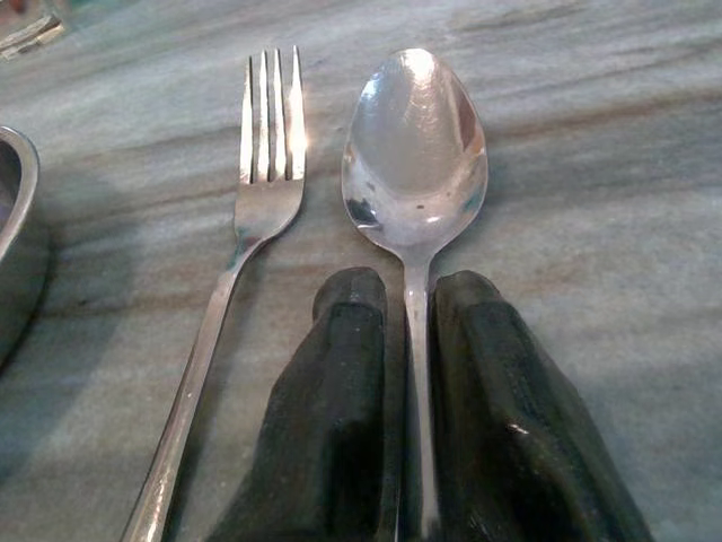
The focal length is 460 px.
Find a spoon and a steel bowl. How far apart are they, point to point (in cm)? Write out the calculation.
Spoon: at (414, 155), depth: about 12.4 cm
Steel bowl: at (24, 232), depth: about 11.8 cm
Offset across the image: about 10.4 cm
Depth offset = 12.4 - 11.8 = 0.6 cm
Distance = sqrt(offset across the image^2 + depth offset^2) = sqrt(10.4^2 + 0.6^2) = 10.4 cm
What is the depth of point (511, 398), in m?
0.062
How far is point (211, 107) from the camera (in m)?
0.190
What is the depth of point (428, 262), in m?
0.113
